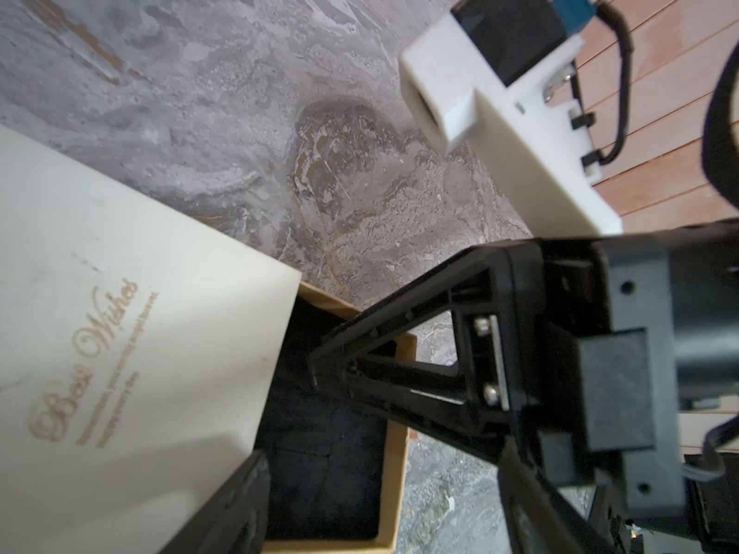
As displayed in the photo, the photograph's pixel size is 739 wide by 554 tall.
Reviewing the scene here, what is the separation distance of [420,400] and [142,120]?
0.515 ft

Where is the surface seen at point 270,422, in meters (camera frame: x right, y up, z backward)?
(-0.038, -0.053, -0.121)

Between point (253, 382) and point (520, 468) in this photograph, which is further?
point (253, 382)

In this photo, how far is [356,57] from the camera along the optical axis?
0.792 feet

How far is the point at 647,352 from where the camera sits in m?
0.06

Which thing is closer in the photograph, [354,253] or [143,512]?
[143,512]

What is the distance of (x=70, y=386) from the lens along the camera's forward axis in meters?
0.08

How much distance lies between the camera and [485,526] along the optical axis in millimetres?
204

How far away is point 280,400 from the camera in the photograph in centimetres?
12.6

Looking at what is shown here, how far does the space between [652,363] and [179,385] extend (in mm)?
120

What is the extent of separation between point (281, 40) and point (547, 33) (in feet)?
0.56

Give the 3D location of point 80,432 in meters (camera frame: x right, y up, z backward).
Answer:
(-0.071, -0.036, -0.079)

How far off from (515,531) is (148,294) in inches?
4.75

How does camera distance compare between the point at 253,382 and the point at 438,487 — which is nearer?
the point at 253,382

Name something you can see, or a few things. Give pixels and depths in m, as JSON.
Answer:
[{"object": "drawer", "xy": [328, 456], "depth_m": 0.130}]

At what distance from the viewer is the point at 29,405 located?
75 mm

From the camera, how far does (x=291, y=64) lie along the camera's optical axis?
0.20 metres

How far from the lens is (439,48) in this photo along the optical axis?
89mm
